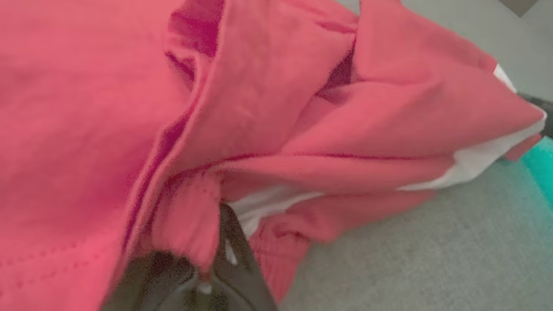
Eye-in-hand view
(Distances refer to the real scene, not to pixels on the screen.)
distance point (542, 155) and point (448, 161)
Tell me briefly. Answer: The 3D distance between point (542, 155) and point (448, 161) comes to 16.7 centimetres.
How far is point (513, 197) away from point (520, 231)? Answer in a sentence. Answer: The direct distance between point (513, 197) and point (520, 231) works out to 2.4 centimetres.
Which is closest to the camera between point (513, 197) and point (440, 299)? Answer in a sentence. Answer: Of point (440, 299) and point (513, 197), the one nearer the lens is point (440, 299).
Between point (410, 231) and point (542, 155), which is nearer the lens? Answer in a sentence. Answer: Of the two, point (542, 155) and point (410, 231), the one nearest the camera is point (410, 231).
What's the distance to point (433, 292) from the camera position? Answer in a sentence. Answer: Seen from the camera, point (433, 292) lies at a depth of 16.8 centimetres.
camera to point (448, 161) distance pls
Tell me briefly. Answer: Point (448, 161) appears at a camera distance of 16.2 centimetres.
